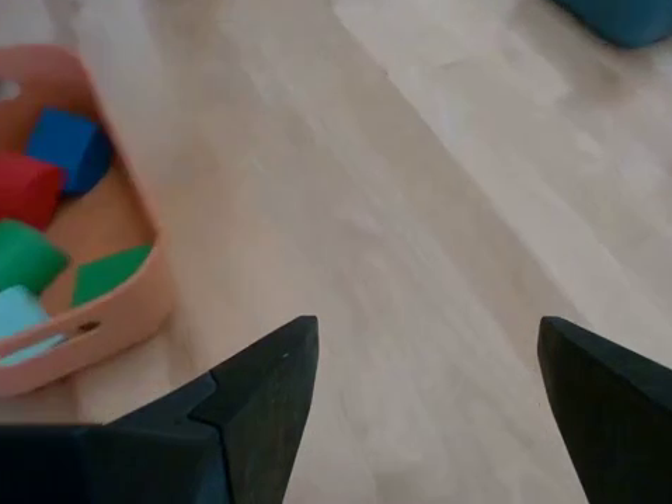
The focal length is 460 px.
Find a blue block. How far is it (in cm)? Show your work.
Position in the image: (69, 143)
Endpoints: (52, 163), (96, 123)
Size in pixels = sqrt((96 - 52)**2 + (163 - 123)**2) = 59 px
Actual size ~ 2.9 cm
Distance from the camera = focal length * actual size / size in pixels = 460 * 2.9 / 59 = 22.6 cm
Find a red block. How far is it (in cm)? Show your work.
Position in the image: (13, 183)
Endpoints: (9, 218), (18, 154)
Size in pixels = sqrt((18 - 9)**2 + (218 - 154)**2) = 65 px
Actual size ~ 3.1 cm
Distance from the camera = focal length * actual size / size in pixels = 460 * 3.1 / 65 = 21.9 cm
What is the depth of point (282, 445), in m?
0.08
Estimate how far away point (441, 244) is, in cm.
26.1
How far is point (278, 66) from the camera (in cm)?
32.7
